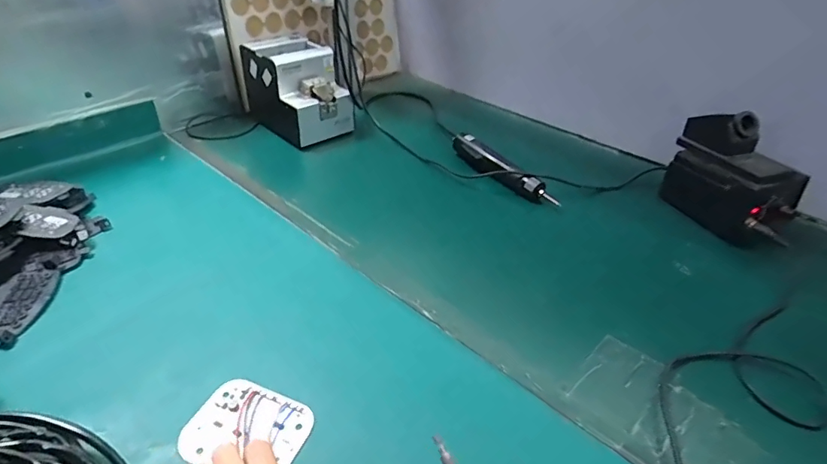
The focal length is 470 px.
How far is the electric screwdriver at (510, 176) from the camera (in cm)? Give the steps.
Opposite edges: (455, 136), (561, 206)
Real size parallel to the image plane ≈ 21.3 cm
Size in the image = √((561 - 455)² + (206 - 136)²) = 127 px
Depth = focal length × real size / size in the image = 470 × 21.3 / 127 = 78.8 cm
